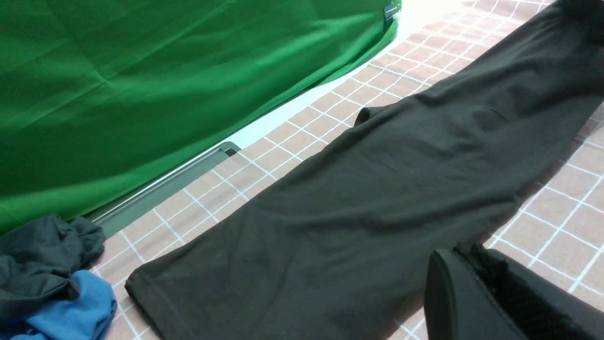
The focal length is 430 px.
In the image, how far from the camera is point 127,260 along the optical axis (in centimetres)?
52.4

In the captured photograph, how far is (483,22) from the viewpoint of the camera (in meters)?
0.788

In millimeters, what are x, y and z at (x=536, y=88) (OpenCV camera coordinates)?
(317, -118, 582)

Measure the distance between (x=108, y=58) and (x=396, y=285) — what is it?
1.400 ft

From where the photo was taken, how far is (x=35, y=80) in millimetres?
483

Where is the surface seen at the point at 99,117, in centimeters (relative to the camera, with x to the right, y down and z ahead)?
(-25.8, -7.3, 54.2)

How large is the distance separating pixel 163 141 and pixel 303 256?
10.85 inches

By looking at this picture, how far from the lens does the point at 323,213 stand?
523 millimetres

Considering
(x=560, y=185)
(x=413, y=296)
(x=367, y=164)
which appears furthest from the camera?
(x=367, y=164)

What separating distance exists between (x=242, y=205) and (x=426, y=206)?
0.231m

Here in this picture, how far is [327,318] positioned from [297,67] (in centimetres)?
42.5

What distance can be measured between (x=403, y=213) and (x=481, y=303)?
41.9cm

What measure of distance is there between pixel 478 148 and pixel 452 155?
0.113ft

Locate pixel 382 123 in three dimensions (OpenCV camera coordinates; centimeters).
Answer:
(11.5, -7.4, 61.9)

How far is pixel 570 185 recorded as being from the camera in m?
0.491

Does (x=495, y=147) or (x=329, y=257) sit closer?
(x=329, y=257)

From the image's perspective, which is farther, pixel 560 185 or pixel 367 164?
pixel 367 164

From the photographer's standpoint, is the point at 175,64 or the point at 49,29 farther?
the point at 175,64

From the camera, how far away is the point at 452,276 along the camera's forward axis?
100mm

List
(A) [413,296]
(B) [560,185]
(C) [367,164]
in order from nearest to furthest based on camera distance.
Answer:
(A) [413,296]
(B) [560,185]
(C) [367,164]

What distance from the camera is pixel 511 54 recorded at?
63.4 centimetres

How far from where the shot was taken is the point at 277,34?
0.654 m

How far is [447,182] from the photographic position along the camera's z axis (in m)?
0.526
